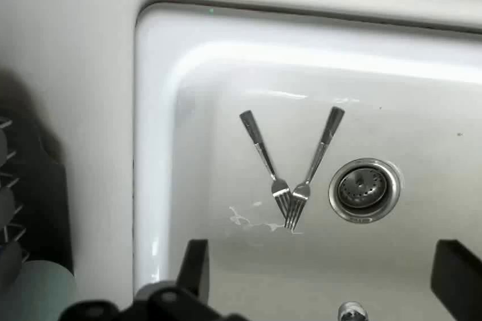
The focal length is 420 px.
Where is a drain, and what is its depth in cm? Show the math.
Location: (366, 181)
Edge pixels: (329, 191), (399, 191)
Apparent size = 399 − 329 = 70 px
Physical size ≈ 9.1 cm
Depth = focal length × physical size ÷ apparent size = 420 × 9.1 ÷ 70 = 54.6 cm
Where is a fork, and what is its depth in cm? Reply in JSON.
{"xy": [300, 195], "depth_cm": 59.8}
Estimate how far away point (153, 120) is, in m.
0.473
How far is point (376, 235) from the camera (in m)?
0.594
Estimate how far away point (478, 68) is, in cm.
42.7
